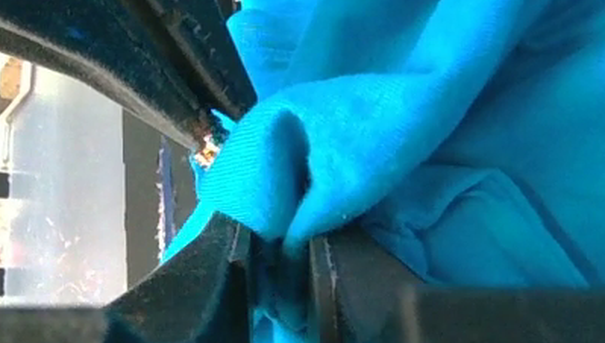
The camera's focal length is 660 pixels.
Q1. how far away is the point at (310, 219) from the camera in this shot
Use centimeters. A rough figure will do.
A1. Maybe 11 cm.

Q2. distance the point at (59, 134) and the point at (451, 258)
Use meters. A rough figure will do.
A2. Around 0.50 m.

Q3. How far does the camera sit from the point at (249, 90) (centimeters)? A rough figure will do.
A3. Close to 13 cm.

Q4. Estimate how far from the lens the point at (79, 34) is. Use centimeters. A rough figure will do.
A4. About 9 cm.

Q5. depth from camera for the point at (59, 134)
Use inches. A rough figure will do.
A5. About 22 in.

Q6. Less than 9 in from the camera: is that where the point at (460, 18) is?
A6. Yes

